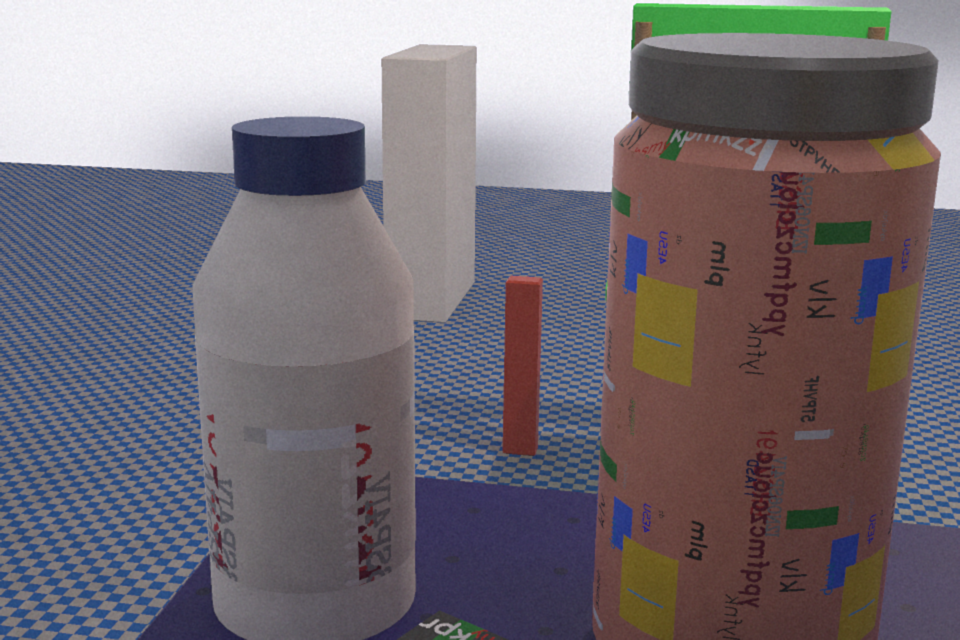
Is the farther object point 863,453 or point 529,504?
point 529,504

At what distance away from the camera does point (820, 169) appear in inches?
8.57

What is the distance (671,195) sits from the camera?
0.753ft

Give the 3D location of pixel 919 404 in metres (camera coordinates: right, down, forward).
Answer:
(0.951, 0.183, 2.588)

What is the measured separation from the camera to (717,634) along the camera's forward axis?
9.80 inches

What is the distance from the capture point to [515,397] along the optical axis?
7.465 feet

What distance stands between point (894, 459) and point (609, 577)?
6.7cm

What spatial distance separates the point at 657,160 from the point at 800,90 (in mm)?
30

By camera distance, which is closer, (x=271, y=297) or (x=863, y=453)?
(x=863, y=453)

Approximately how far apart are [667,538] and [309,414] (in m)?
0.08

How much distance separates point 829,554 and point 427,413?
2.28 metres

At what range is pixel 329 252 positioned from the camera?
263mm

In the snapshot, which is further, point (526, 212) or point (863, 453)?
point (526, 212)

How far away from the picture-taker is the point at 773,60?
21.6 cm

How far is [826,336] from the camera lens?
0.23 metres

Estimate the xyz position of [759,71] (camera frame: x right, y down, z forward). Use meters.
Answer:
(0.051, -0.045, 0.216)

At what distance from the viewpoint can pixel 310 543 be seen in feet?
0.91
